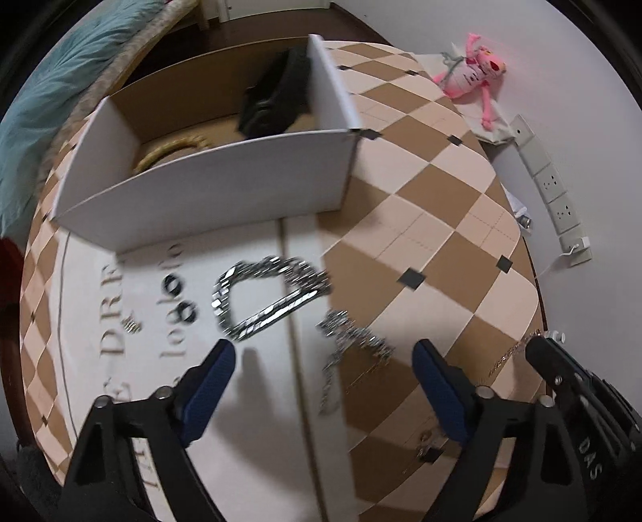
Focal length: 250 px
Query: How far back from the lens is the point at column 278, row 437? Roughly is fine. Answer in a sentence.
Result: It's roughly 5 inches from the lens.
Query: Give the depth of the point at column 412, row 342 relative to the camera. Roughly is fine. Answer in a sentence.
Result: It's roughly 5 inches from the lens.
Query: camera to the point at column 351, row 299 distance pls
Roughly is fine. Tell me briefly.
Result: About 6 inches from the camera.
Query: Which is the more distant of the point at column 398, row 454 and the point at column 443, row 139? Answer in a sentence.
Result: I think the point at column 443, row 139.
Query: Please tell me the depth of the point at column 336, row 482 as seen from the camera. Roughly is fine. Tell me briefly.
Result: Around 4 inches.
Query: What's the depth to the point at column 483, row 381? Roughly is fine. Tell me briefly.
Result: Maybe 5 inches.
